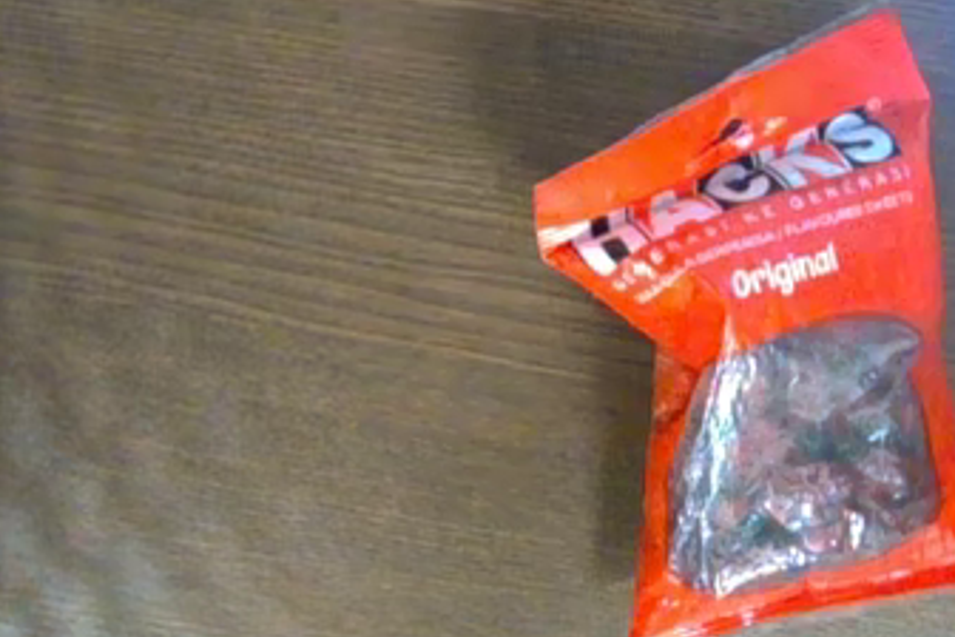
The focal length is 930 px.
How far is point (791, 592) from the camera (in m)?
0.26
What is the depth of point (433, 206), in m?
0.28
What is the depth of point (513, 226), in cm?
28.0
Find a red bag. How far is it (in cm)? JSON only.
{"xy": [743, 226], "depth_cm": 22.5}
